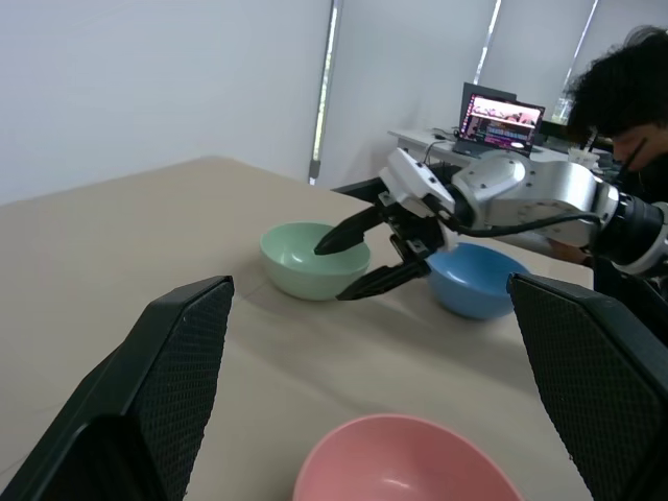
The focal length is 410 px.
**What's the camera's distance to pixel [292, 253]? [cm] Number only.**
52.6

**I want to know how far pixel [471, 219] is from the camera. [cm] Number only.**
36.0

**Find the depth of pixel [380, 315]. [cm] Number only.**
45.8

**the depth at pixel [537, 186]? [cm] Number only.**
35.4

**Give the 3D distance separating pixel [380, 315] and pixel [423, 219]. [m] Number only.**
0.138

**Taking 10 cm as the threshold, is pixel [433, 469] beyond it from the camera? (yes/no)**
Yes

